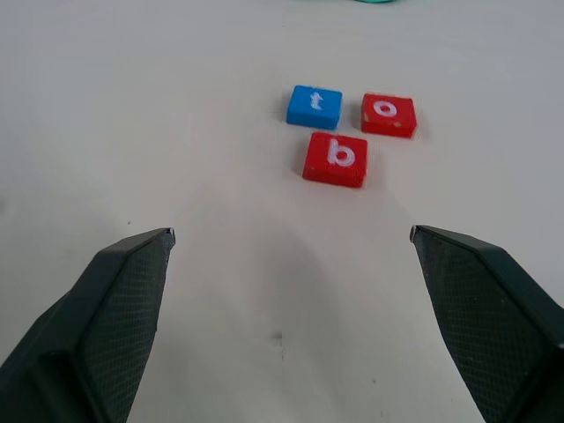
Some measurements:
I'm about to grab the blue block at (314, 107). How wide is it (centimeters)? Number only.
3.0
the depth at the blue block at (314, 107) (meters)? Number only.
0.202
